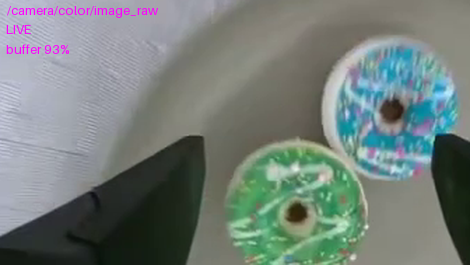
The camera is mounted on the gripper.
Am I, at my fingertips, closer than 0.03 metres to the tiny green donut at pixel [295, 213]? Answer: Nope
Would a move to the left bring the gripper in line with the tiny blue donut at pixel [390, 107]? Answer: Nope
